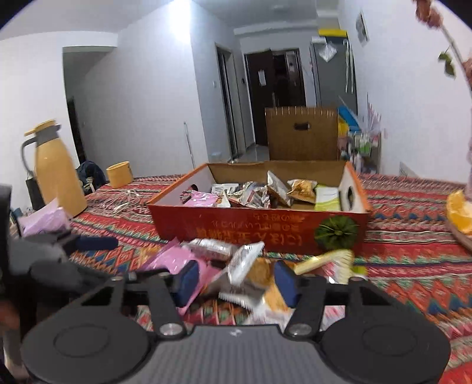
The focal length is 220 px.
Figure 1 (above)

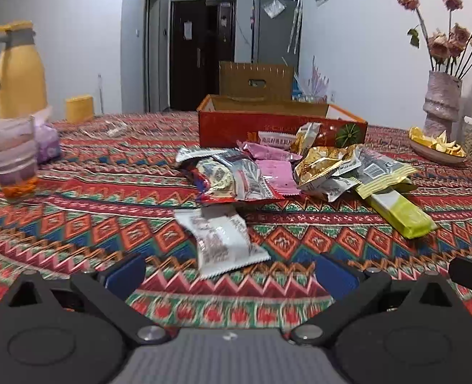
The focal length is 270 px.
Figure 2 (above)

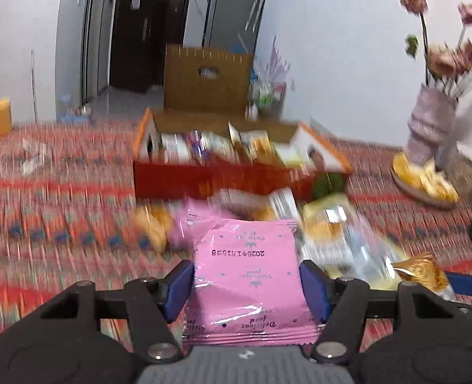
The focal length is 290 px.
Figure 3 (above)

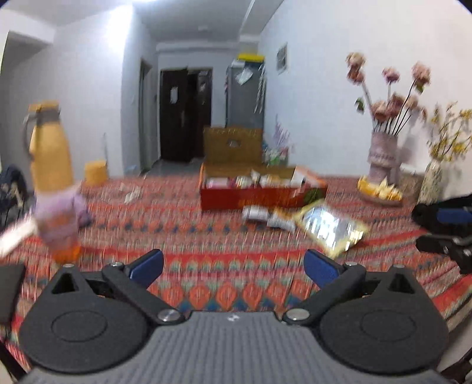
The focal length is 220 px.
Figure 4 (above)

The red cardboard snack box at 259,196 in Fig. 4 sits 0.533 m from the camera.
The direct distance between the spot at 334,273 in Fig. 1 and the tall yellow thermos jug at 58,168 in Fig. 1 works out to 0.706 m.
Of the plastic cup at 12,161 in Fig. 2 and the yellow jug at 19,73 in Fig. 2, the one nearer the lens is the plastic cup.
